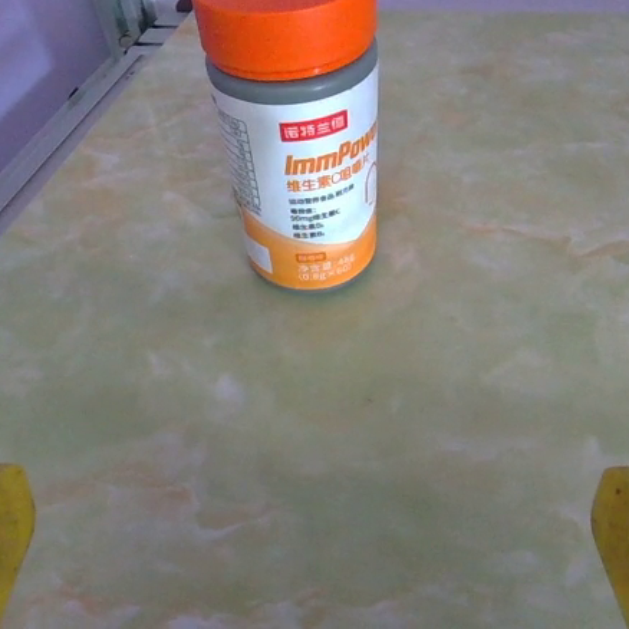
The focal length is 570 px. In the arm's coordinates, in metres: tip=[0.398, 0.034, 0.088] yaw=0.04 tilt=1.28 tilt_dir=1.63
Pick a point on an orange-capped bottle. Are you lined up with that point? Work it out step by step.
Orange-capped bottle: pixel (293, 112)
Where the gripper would land if it went straight down: (330, 593)
Error right in the picture ~ -0.006 m
Error up in the picture ~ 0.103 m
Picture right, in the arm's axes = (cos(yaw), sin(yaw)) = (cos(0.04), sin(0.04)) = (0.999, 0.040)
Picture up, in the arm's axes = (-sin(yaw), cos(yaw)) = (-0.040, 0.999)
Move = error right * picture right + error up * picture up = -0.006 * (0.999, 0.040) + 0.103 * (-0.040, 0.999) = (-0.010, 0.103) m
Goal = tip + move = (0.398, 0.034) + (-0.010, 0.103) = (0.388, 0.137) m
Length of the move = sqrt((-0.010)**2 + 0.103**2) = 0.103 m
Lined up (within 0.02 m)? 0.103 >= 0.02, so no
